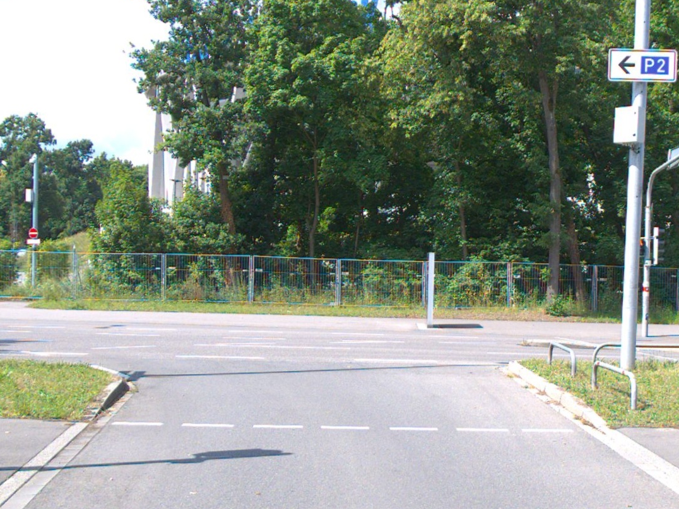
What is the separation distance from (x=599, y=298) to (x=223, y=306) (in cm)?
1525

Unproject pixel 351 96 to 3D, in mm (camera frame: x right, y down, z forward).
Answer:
(565, -6567, 44806)

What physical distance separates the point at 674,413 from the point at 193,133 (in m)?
33.5

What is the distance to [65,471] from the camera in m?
7.92

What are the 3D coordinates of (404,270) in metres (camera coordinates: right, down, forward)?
(2.71, 0.65, 42.71)

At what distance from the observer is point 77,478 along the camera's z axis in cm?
764

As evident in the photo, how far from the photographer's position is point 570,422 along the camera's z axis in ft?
35.0

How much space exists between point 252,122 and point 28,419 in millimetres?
33375

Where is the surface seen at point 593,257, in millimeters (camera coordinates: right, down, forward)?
(11106, 123, 43995)

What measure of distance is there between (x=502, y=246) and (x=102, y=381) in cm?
3169

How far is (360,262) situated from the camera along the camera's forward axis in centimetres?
4420

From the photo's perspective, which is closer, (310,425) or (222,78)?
(310,425)

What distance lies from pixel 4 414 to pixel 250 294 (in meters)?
31.7

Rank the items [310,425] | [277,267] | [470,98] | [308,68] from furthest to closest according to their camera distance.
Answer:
[277,267] → [308,68] → [470,98] → [310,425]

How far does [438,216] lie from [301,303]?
7.01 metres

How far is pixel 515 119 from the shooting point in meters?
41.5

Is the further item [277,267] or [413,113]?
[277,267]

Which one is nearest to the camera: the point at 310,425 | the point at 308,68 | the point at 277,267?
the point at 310,425

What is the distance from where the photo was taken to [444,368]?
16.2 m

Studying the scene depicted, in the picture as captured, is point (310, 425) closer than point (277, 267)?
Yes

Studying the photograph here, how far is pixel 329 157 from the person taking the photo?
42827mm

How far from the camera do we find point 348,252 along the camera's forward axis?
45.8 m

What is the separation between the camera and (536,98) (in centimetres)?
3679
